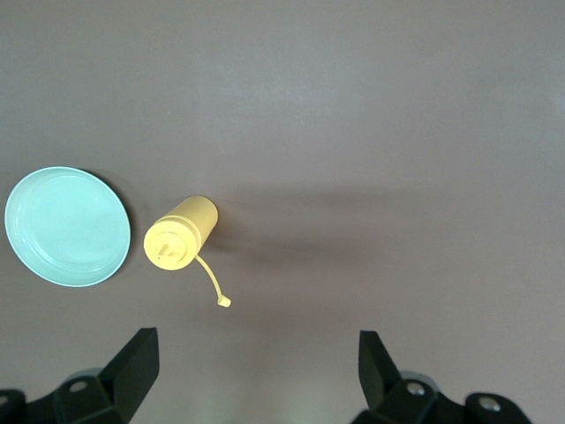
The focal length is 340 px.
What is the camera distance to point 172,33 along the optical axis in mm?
498

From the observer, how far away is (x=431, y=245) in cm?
57.0

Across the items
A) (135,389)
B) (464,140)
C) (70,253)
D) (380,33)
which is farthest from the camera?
(70,253)

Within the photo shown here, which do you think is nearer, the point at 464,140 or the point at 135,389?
the point at 135,389

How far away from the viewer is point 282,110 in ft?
1.71

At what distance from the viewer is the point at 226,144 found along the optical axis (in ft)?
1.75

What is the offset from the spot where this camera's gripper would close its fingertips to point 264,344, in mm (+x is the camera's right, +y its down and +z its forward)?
(-26, 177, 451)

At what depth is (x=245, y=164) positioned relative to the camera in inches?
21.28

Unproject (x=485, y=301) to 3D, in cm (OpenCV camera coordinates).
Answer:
(35.3, 15.4, 59.4)

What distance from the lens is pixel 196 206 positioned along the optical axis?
1.594 feet

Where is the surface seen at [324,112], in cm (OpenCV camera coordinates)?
(6.1, -15.4, 52.2)

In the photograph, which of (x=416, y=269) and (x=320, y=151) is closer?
(x=320, y=151)

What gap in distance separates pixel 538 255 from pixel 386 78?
0.40 m

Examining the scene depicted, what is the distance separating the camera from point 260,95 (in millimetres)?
517

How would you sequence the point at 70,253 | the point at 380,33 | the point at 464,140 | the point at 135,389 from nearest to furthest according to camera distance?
the point at 135,389 < the point at 380,33 < the point at 464,140 < the point at 70,253

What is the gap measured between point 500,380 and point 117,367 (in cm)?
73.5

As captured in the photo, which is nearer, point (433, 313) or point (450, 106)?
point (450, 106)

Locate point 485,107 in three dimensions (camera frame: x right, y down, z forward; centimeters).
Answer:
(30.8, -16.3, 52.0)

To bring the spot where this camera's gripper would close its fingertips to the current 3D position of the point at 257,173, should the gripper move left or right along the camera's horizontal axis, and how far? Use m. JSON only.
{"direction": "left", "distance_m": 0.033}

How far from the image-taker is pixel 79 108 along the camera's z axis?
52.3cm

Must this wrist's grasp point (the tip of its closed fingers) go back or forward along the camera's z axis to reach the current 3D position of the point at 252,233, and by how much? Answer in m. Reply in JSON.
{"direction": "forward", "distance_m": 0.403}

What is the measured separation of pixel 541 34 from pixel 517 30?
36 millimetres

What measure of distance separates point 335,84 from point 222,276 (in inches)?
14.20

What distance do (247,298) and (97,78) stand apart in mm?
422

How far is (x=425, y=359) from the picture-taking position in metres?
0.62

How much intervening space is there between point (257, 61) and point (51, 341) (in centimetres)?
60.6

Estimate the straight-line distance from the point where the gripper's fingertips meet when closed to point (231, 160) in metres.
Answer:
0.41
